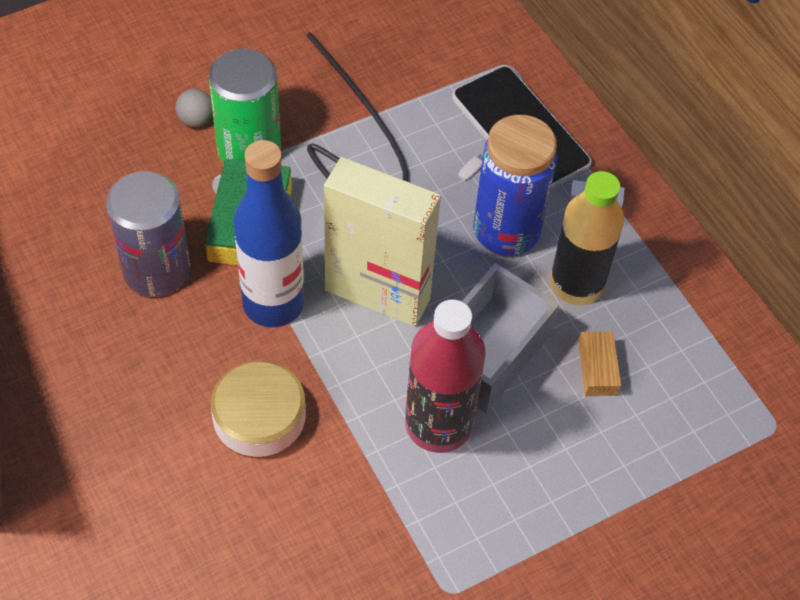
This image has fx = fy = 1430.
**How far does the camera sit from the plug at column 470, row 168? Measure in feet.**
Around 5 ft

**Which of the two, the spot at column 554, row 16 or the jar at column 514, row 184, is further from the camera?**
The spot at column 554, row 16

**Is the bottle at column 444, row 379 less than 2 ft out from the lens? Reply YES or NO.**
NO

